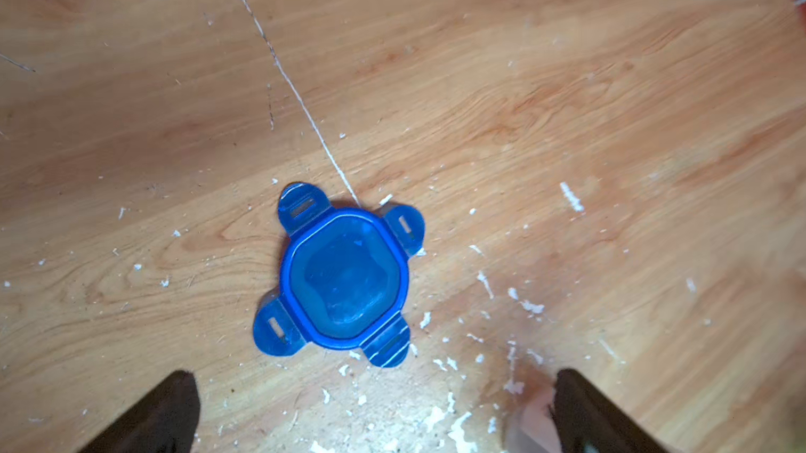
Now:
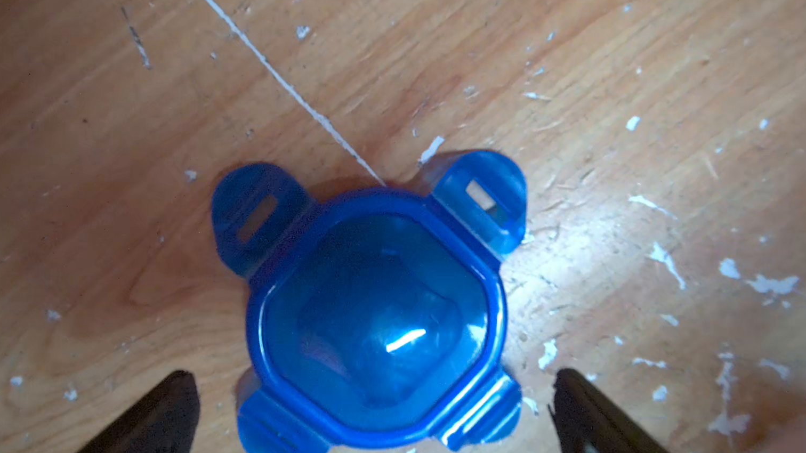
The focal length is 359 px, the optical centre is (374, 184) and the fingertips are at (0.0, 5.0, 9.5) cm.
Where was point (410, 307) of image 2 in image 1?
[364, 271]
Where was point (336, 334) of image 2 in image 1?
[325, 274]
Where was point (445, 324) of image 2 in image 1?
[379, 284]
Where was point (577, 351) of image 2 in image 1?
[440, 322]
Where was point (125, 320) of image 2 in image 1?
[214, 246]
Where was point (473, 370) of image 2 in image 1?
[388, 312]
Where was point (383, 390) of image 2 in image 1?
[341, 312]
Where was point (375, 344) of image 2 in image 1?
[343, 284]
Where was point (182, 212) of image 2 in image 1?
[264, 197]
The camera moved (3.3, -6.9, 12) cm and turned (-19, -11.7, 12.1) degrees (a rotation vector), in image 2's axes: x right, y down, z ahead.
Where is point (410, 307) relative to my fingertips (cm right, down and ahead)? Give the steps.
In image 1: (364, 271)
Lens distortion: small
Corrected for the turn = (364, 271) rotated by (19, 11.7, -12.1) degrees = (443, 143)
Parallax in y = 143 - 307 = -164 px
Pixels from centre = 143 - 184 = -41 px
Depth = (focal length * move down - pixels from centre * move ahead) / parallax = (359 * (-6.9) - (-41) * 12) / (-164) = (-2477.1 - (-492)) / (-164) = -1985.1 / (-164) = 12.1 cm
Right of the camera ~ 1.2 cm
Down from the camera ~ 3.9 cm
From the fingertips = (right, down, depth) - fingertips = (1.2, 3.9, 12.1) - (0.0, 5.0, 9.5) = (1.2, -1.1, 2.6) cm
Would closing now pinch that exact spot? no
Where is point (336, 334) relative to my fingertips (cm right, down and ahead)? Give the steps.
In image 1: (325, 274)
Lens distortion: small
Corrected for the turn = (325, 274) rotated by (19, 11.7, -12.1) degrees = (406, 154)
Parallax in y = 154 - 334 = -180 px
Pixels from centre = 154 - 184 = -30 px
Depth = (focal length * move down - pixels from centre * move ahead) / parallax = (359 * (-6.9) - (-30) * 12) / (-180) = (-2477.1 - (-360)) / (-180) = -2117.1 / (-180) = 11.8 cm
Right of the camera ~ -1.3 cm
Down from the camera ~ 4.6 cm
From the fingertips = (right, down, depth) - fingertips = (-1.3, 4.6, 11.8) - (0.0, 5.0, 9.5) = (-1.3, -0.4, 2.3) cm
Would closing now pinch that exact spot? no
